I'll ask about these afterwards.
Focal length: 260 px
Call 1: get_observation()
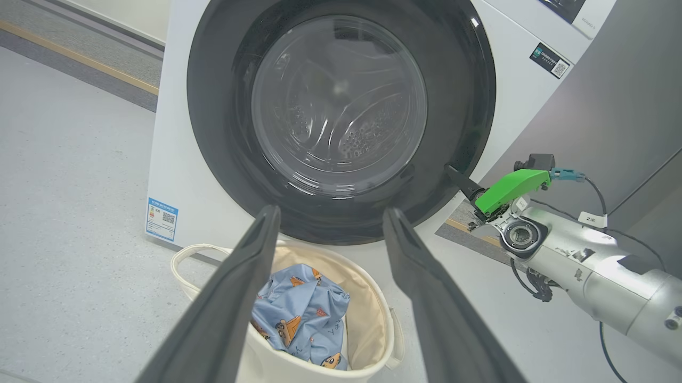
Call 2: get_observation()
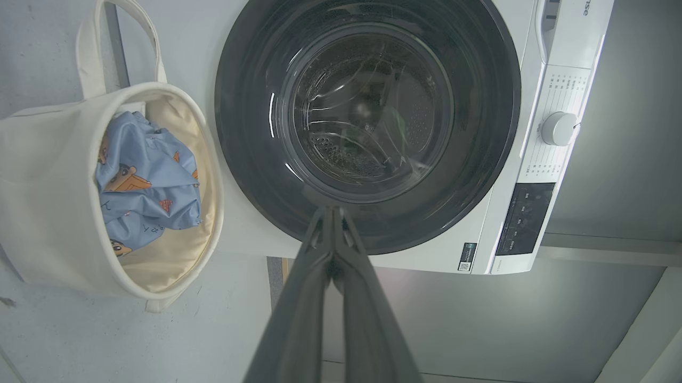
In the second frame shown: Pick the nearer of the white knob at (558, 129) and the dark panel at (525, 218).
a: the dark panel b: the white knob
b
